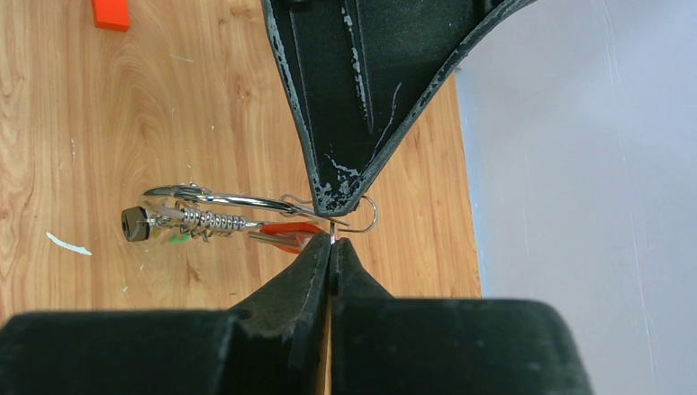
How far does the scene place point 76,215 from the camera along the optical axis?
0.30 metres

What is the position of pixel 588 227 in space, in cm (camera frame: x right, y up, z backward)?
(35.7, -4.5, -57.1)

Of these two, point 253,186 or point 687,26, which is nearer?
point 253,186

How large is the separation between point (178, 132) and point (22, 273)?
0.16 meters

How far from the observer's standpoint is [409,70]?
11.8 cm

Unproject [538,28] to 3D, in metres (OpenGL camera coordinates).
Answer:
(0.303, 0.270, -0.612)

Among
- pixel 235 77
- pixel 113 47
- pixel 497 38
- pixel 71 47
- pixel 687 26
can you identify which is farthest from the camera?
pixel 497 38

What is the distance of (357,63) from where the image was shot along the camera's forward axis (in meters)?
0.12

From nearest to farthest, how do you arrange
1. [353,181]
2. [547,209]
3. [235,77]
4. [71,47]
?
[353,181] → [71,47] → [235,77] → [547,209]

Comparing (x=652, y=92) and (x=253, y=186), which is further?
(x=652, y=92)

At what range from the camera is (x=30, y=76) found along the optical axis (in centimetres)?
29.2

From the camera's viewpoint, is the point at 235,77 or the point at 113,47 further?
the point at 235,77

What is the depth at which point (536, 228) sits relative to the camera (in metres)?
0.62

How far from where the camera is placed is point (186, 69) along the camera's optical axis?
1.228 feet

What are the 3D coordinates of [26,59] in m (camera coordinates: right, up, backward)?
(-0.247, 0.105, -0.292)

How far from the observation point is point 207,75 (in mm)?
389

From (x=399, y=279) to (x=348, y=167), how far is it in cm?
44.0

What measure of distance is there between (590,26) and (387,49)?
0.60 m

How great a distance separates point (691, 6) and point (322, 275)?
2.076 feet

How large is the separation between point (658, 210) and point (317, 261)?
57.9cm

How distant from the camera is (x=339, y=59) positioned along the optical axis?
120 mm

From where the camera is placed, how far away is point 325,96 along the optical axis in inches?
4.94

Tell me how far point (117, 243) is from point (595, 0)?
681mm
